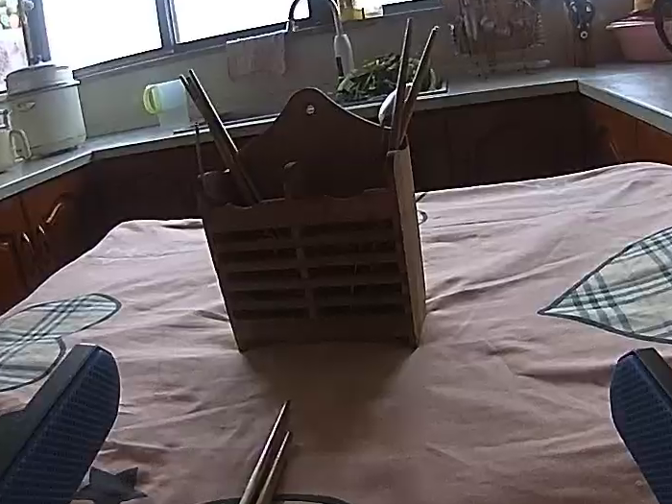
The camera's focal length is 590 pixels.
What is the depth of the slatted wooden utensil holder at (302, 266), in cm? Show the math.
Actual span ≈ 18.8 cm
Edges: (308, 92), (315, 341)
Span in pixels = √((315 − 308)² + (341 − 92)²) = 249 px
Distance from the camera = focal length × actual span / span in pixels = 590 × 18.8 / 249 = 44.5 cm
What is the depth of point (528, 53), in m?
1.815
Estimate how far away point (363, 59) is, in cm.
202.3
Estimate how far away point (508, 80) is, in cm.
163.9
